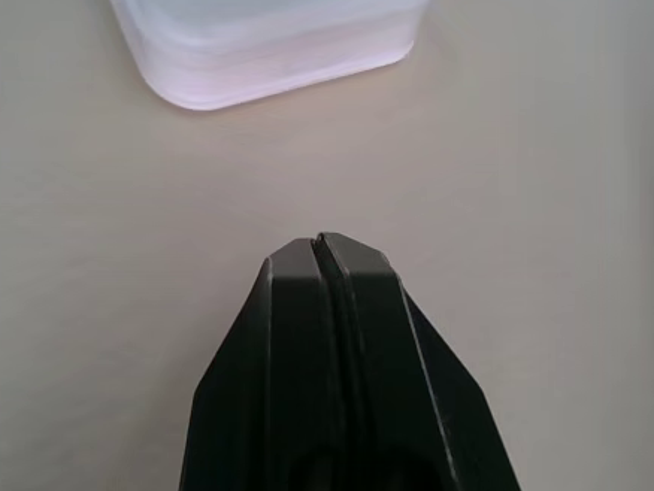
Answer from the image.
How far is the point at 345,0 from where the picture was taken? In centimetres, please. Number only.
12.8
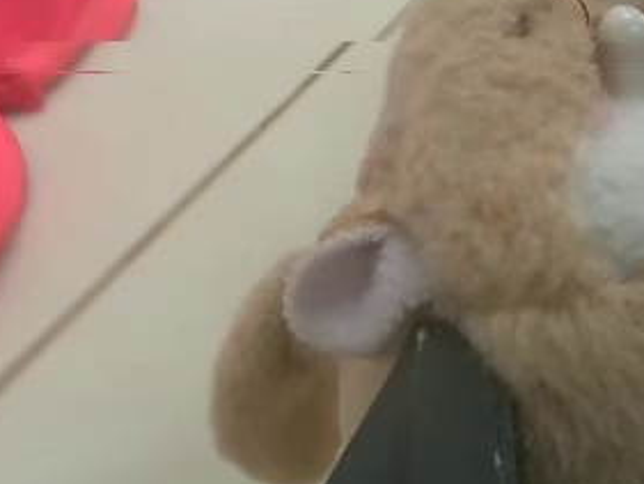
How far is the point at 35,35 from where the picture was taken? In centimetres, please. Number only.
37.4
